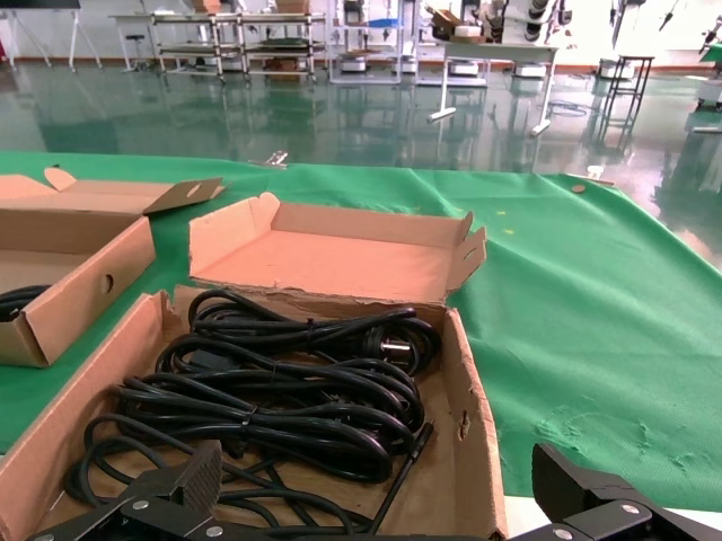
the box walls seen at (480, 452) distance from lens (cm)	24.3
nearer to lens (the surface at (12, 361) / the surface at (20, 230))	surface at (12, 361)
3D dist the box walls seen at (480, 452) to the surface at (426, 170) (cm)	54.1
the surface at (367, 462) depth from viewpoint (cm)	26.4
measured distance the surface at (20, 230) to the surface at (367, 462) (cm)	47.1
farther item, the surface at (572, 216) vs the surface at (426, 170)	surface at (426, 170)
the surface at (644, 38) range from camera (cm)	390.4
